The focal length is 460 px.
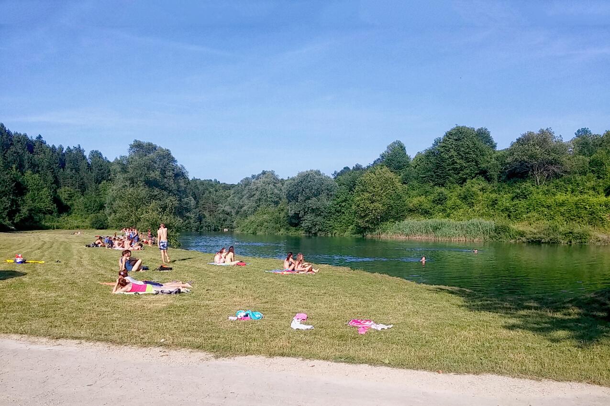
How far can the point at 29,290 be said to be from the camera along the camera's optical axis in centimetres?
1425

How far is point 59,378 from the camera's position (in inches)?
284

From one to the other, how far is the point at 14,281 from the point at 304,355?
40.8 ft

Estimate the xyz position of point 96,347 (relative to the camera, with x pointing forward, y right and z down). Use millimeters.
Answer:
(8852, -4029, 2786)

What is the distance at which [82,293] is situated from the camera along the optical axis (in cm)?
1415

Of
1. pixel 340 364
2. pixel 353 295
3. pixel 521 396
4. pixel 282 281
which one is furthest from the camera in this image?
pixel 282 281

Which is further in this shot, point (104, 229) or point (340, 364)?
point (104, 229)

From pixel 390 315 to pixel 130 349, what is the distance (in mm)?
6661

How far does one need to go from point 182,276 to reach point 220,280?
6.21 feet

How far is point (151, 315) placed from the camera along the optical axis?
11.5 meters

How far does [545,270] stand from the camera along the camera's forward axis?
100 feet

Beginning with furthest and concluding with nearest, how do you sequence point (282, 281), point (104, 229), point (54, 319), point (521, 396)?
1. point (104, 229)
2. point (282, 281)
3. point (54, 319)
4. point (521, 396)

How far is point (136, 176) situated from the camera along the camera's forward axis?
69.0 meters

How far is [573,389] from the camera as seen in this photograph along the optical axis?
7.04 m

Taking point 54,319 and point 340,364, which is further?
point 54,319

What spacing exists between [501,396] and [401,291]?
34.2ft

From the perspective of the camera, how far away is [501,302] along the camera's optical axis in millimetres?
15609

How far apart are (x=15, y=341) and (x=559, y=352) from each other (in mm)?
10759

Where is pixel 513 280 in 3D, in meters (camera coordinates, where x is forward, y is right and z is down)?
(26.23, 11.94, 4.42)

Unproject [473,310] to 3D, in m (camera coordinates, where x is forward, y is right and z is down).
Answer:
(13.64, 5.01, 3.21)

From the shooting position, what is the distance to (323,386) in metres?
7.00

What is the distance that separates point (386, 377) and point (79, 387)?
4.69m
